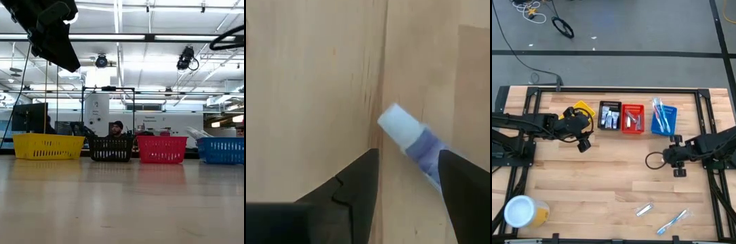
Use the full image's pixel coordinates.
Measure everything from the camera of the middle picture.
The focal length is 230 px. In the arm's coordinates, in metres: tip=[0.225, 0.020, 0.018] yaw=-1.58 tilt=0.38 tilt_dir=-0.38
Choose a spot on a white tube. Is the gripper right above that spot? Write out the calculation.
White tube: at (412, 139)
Where the gripper would land: (408, 153)
Error right in the picture ≈ 0.002 m
Error up in the picture ≈ 0.007 m
Picture right, in the arm's axes = (cos(yaw), sin(yaw)) = (cos(-1.58), sin(-1.58)) = (-0.009, -1.000)
Picture up, in the arm's axes = (-sin(yaw), cos(yaw)) = (1.000, -0.009)
Move = error right × picture right + error up × picture up = 0.002 × (-0.009, -1.000) + 0.007 × (1.000, -0.009) = (0.007, -0.002) m
New position = tip + move = (0.225, 0.020) + (0.007, -0.002) = (0.232, 0.018) m
Distance to move = √(0.007² + (-0.002)²) = 0.007 m
Lined up (within 0.02 m)? 0.007 < 0.02, so yes
